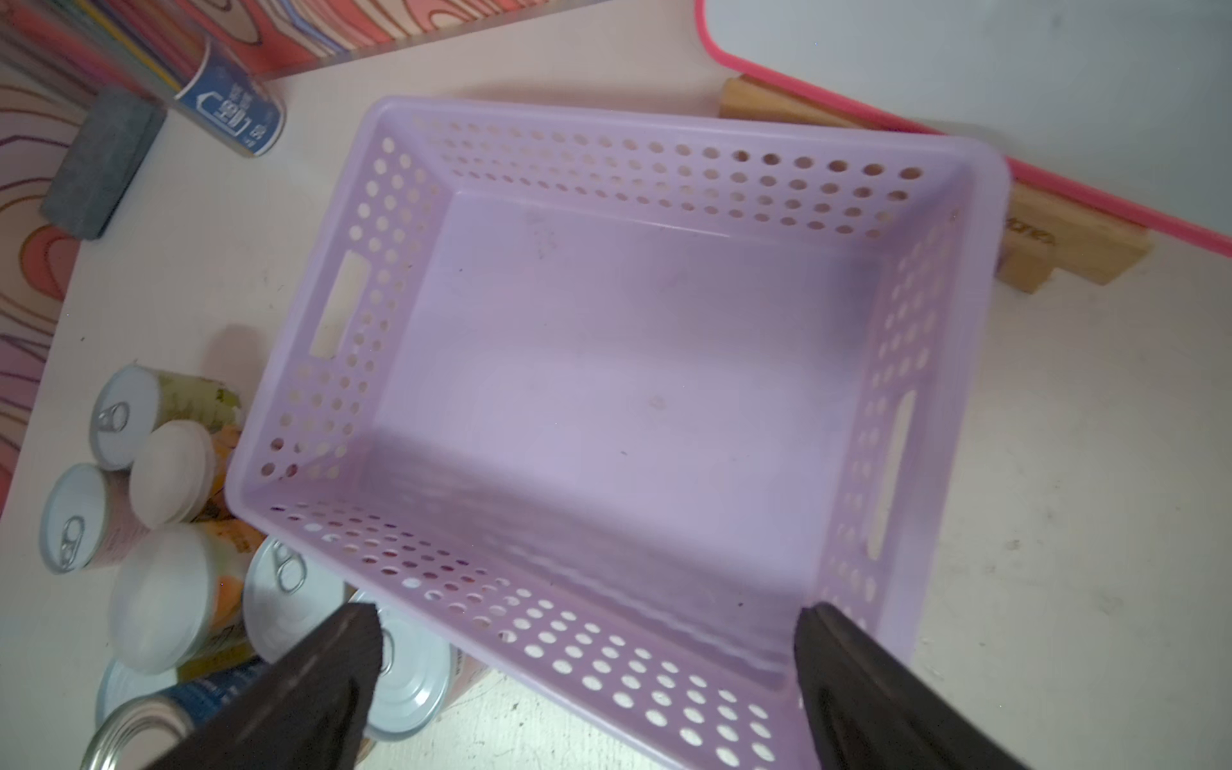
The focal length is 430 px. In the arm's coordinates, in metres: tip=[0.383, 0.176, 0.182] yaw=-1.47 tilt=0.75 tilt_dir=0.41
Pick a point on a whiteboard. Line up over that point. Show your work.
Whiteboard: at (1093, 86)
Going straight down, the gripper lands at: (675, 547)
Offset right in the picture ≈ 0.175 m
Offset up in the picture ≈ 0.173 m
Picture right, in the arm's axes = (cos(yaw), sin(yaw)) = (cos(-1.47), sin(-1.47)) = (0.101, -0.995)
Picture up, in the arm's axes = (-sin(yaw), cos(yaw)) = (0.995, 0.101)
Move = offset right × picture right + offset up × picture up = 0.175 × (0.101, -0.995) + 0.173 × (0.995, 0.101) = (0.190, -0.157) m
Goal = tip + move = (0.383, 0.176) + (0.190, -0.157) = (0.573, 0.019) m
Length of the move = √(0.190² + (-0.157)²) = 0.246 m
Already lined up (within 0.02 m)? 0.246 ≥ 0.02, so no
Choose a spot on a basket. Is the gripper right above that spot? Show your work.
Basket: at (605, 421)
Going straight down, the gripper lands at: (675, 547)
Offset right in the picture ≈ -0.044 m
Offset up in the picture ≈ 0.072 m
Picture right, in the arm's axes = (cos(yaw), sin(yaw)) = (cos(-1.47), sin(-1.47)) = (0.101, -0.995)
Picture up, in the arm's axes = (-sin(yaw), cos(yaw)) = (0.995, 0.101)
Move = offset right × picture right + offset up × picture up = -0.044 × (0.101, -0.995) + 0.072 × (0.995, 0.101) = (0.067, 0.051) m
Goal = tip + move = (0.383, 0.176) + (0.067, 0.051) = (0.450, 0.227) m
Length of the move = √(0.067² + 0.051²) = 0.084 m
Lined up (within 0.02 m)? 0.084 ≥ 0.02, so no
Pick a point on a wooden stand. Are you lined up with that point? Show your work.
Wooden stand: at (1059, 233)
Going straight down, the gripper lands at: (675, 547)
Offset right in the picture ≈ 0.173 m
Offset up in the picture ≈ 0.130 m
Picture right, in the arm's axes = (cos(yaw), sin(yaw)) = (cos(-1.47), sin(-1.47)) = (0.101, -0.995)
Picture up, in the arm's axes = (-sin(yaw), cos(yaw)) = (0.995, 0.101)
Move = offset right × picture right + offset up × picture up = 0.173 × (0.101, -0.995) + 0.130 × (0.995, 0.101) = (0.147, -0.159) m
Goal = tip + move = (0.383, 0.176) + (0.147, -0.159) = (0.530, 0.017) m
Length of the move = √(0.147² + (-0.159)²) = 0.217 m
Lined up (within 0.02 m)? 0.217 ≥ 0.02, so no
